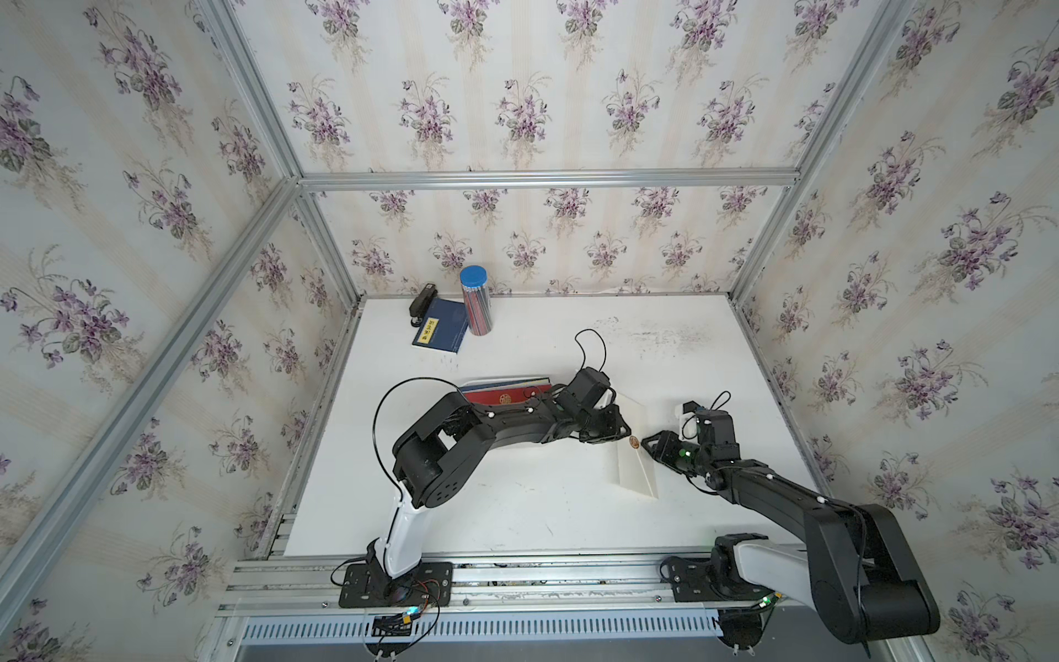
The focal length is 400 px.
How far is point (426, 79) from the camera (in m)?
0.83
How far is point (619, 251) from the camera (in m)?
1.17
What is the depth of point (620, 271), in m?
1.22
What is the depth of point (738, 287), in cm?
123.7
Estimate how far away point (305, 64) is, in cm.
79.9
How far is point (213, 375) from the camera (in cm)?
73.7
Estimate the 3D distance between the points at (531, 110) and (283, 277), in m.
0.69
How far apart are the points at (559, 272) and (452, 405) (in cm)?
75.5
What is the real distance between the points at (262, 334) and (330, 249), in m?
0.33
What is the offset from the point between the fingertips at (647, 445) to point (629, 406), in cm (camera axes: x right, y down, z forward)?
-2.6, -7.6, 6.5
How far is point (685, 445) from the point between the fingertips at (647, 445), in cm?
12.4
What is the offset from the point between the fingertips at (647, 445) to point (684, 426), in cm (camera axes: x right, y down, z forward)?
4.6, -6.6, -10.4
